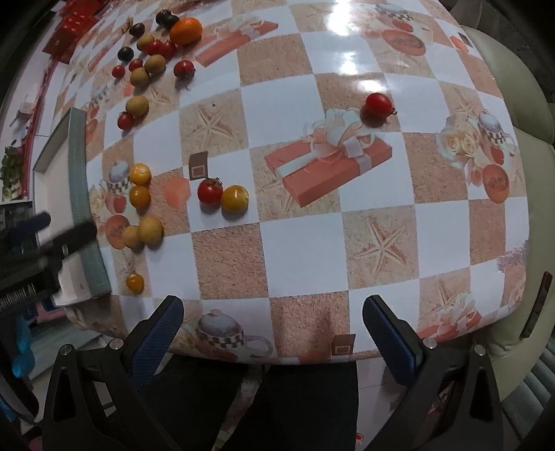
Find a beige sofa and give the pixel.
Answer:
(520, 115)

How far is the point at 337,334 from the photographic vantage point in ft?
0.548

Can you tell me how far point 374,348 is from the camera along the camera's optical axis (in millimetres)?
161

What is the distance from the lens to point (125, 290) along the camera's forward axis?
213mm

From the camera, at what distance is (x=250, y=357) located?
0.184 meters

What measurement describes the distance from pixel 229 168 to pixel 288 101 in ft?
0.254

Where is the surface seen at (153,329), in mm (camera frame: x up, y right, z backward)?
(-39, -51, -74)

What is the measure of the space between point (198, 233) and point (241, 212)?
46 millimetres

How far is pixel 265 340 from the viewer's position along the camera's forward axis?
17.9cm

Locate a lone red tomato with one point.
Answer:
[377, 103]

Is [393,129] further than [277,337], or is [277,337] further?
[277,337]

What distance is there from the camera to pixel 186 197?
184mm

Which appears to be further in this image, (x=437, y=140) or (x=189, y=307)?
(x=189, y=307)

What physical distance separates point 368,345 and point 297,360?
6.8cm

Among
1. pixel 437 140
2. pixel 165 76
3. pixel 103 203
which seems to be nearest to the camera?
pixel 437 140

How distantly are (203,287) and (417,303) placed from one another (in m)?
0.198

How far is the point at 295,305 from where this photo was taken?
173 millimetres

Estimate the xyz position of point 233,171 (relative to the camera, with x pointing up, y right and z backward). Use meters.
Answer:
(0.055, -0.032, -0.172)

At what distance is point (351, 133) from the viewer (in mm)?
151
